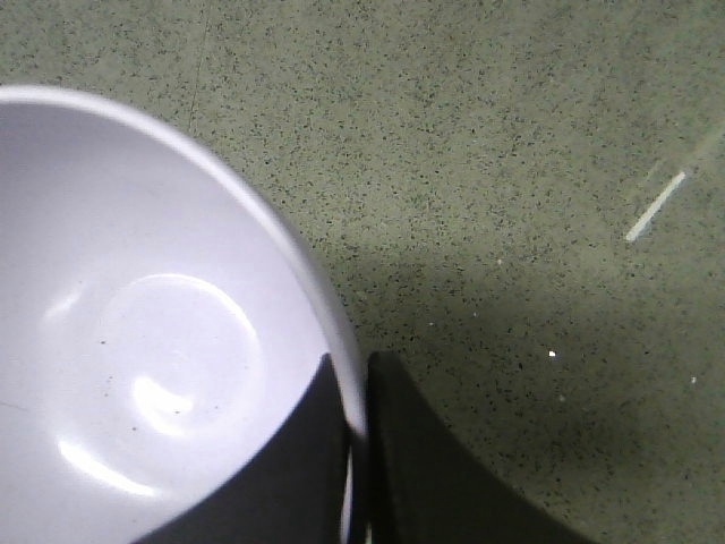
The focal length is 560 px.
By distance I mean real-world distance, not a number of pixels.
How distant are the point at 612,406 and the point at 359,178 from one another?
0.201 metres

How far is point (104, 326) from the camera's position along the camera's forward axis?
0.165 metres

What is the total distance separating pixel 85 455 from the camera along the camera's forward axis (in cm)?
16.0

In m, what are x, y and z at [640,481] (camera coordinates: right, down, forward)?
(0.145, 0.119, 0.297)

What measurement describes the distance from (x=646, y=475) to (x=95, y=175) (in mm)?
299

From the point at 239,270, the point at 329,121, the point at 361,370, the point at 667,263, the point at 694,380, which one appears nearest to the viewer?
the point at 361,370

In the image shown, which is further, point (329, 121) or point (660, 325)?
point (329, 121)

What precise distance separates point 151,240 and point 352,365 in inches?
3.15

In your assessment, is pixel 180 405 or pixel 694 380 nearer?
pixel 180 405

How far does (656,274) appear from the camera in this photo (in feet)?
1.117

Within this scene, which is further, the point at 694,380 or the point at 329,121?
the point at 329,121

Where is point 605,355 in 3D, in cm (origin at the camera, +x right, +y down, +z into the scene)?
(13.8, 5.8, 32.3)

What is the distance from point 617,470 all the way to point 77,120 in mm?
300

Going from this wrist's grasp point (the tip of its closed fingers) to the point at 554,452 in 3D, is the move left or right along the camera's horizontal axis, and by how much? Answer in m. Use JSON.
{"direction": "right", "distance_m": 0.103}

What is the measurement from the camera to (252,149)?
1.253ft

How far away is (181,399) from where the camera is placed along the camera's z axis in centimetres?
16.1

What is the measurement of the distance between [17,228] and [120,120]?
0.053 m

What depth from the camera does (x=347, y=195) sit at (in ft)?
1.192

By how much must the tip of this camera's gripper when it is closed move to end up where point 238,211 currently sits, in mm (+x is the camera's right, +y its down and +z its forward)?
(-30, -40, 18)

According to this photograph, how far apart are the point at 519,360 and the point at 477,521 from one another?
27.3 centimetres

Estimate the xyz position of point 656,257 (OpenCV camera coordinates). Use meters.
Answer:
(0.179, 0.003, 0.345)

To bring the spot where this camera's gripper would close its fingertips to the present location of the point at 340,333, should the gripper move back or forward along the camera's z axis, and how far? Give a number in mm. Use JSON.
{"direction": "back", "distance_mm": 17}

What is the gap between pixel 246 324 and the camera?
0.157 metres

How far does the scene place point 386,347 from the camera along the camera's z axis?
1.070 ft

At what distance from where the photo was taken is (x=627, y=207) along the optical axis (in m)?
0.358

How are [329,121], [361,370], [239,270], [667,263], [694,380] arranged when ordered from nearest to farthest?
1. [361,370]
2. [239,270]
3. [694,380]
4. [667,263]
5. [329,121]

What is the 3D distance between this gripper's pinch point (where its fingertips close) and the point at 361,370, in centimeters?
1.2
